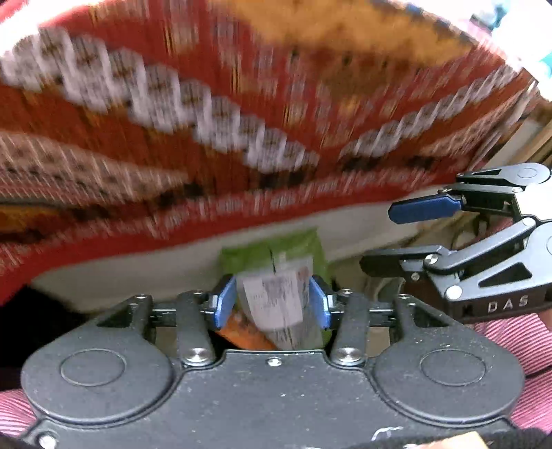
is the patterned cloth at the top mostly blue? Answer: no, the patterned cloth is mostly red.
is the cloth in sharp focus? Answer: no, it's blurry
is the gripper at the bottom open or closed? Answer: it's open
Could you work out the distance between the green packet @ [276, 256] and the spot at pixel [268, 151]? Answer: 10.3 inches
